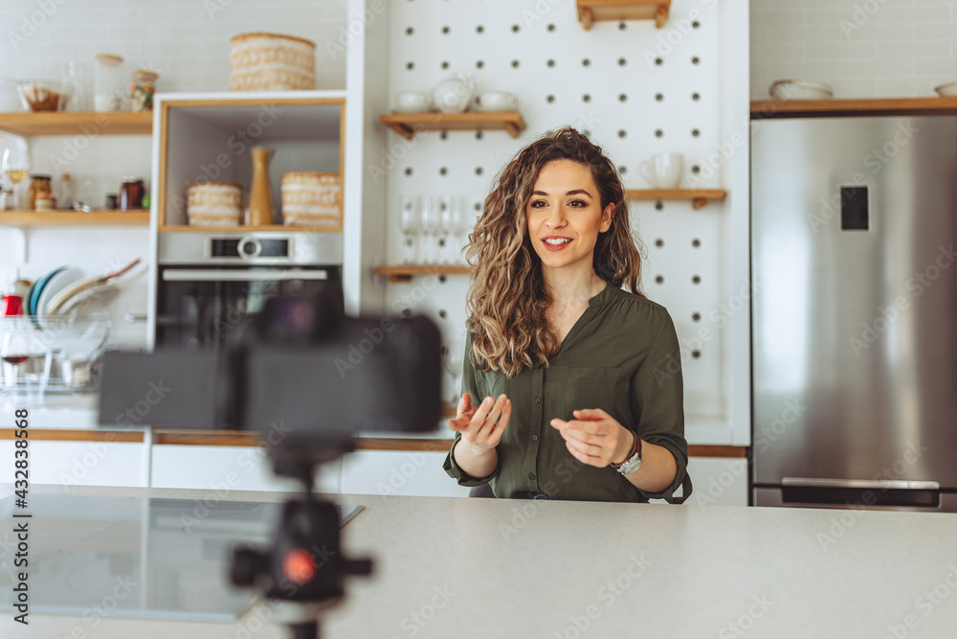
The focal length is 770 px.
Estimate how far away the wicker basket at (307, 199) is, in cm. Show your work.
Edges: (281, 199), (342, 199)
Real size ≈ 20.8 cm
Size in the image = 342 − 281 = 61 px
Distance = focal length × real size ÷ size in the image = 770 × 20.8 ÷ 61 = 262.6 cm
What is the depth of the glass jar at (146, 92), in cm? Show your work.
Edges: (145, 69), (141, 111)
Real size ≈ 15.9 cm
Size in the image = √((145 − 141)² + (111 − 69)²) = 42 px
Distance = focal length × real size ÷ size in the image = 770 × 15.9 ÷ 42 = 291.5 cm
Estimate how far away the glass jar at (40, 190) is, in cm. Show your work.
Edges: (41, 174), (41, 211)
Real size ≈ 14.7 cm
Size in the image = 211 − 174 = 37 px
Distance = focal length × real size ÷ size in the image = 770 × 14.7 ÷ 37 = 305.9 cm
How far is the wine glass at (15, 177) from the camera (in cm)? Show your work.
Edges: (16, 143), (16, 209)
Real size ≈ 26.2 cm
Size in the image = 209 − 143 = 66 px
Distance = focal length × real size ÷ size in the image = 770 × 26.2 ÷ 66 = 305.7 cm
